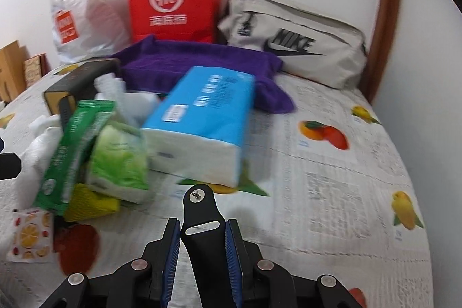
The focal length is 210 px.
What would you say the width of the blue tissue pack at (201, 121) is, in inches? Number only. 3.5
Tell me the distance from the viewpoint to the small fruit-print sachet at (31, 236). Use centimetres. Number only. 15.0
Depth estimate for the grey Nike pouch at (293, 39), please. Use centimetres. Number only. 35.7
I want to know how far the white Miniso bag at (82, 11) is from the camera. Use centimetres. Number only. 34.7
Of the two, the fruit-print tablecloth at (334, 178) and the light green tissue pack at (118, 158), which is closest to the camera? light green tissue pack
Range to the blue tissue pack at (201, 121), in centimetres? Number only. 17.8
